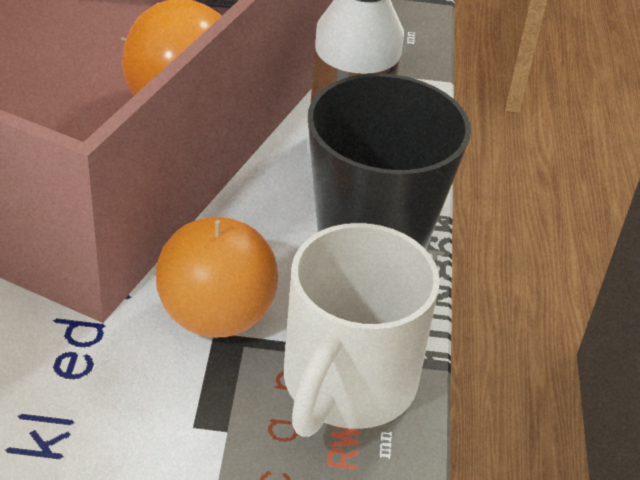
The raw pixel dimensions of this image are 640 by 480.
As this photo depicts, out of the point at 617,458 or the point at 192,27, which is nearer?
the point at 192,27

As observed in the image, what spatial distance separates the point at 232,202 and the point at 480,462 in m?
1.10

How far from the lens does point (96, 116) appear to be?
74.1cm

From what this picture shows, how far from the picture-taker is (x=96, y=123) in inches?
28.96

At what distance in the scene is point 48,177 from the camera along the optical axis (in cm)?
55.3

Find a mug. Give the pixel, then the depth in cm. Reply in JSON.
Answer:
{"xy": [353, 352], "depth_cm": 53.0}

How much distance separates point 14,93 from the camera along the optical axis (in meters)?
0.75

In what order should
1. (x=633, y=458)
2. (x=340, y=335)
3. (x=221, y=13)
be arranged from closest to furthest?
(x=340, y=335)
(x=221, y=13)
(x=633, y=458)

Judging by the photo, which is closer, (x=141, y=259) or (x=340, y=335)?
(x=340, y=335)

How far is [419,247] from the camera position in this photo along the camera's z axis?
1.840 feet

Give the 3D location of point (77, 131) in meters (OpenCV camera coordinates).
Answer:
(-0.161, -0.072, 0.728)

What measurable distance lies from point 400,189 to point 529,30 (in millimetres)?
1725

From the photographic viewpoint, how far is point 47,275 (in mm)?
607

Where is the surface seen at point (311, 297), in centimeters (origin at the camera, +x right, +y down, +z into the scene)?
(-0.5, 3.1, 59.1)

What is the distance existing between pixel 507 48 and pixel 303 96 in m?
1.74

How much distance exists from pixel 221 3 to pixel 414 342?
15.82 inches

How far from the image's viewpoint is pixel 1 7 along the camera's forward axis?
2.721 ft

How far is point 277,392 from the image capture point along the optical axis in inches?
23.01
